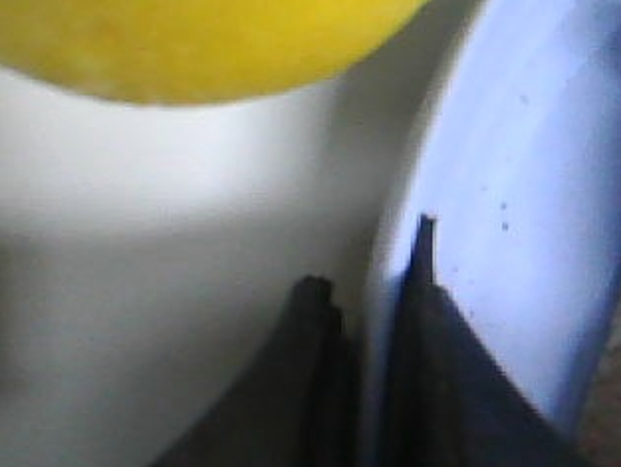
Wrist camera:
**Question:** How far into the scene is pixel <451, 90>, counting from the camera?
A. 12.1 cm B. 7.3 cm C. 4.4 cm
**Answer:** A.

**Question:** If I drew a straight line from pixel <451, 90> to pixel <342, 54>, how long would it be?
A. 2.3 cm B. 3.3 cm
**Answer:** A.

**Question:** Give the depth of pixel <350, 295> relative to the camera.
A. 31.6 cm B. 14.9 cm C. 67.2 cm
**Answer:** B.

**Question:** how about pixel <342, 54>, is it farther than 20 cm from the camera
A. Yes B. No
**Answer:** B.

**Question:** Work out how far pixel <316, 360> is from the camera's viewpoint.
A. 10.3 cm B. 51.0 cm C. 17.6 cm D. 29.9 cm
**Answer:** A.

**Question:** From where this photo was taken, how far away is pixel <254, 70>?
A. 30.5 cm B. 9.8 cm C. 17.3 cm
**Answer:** B.

